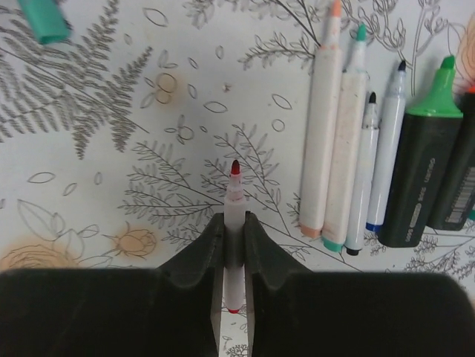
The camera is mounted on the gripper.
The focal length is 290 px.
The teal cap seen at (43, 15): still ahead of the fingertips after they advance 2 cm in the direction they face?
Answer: Yep
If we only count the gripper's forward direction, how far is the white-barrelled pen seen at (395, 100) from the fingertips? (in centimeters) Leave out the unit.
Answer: 3.9
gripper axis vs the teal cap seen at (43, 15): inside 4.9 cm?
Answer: Nope
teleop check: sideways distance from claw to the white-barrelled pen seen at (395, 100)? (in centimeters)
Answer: right 7.7
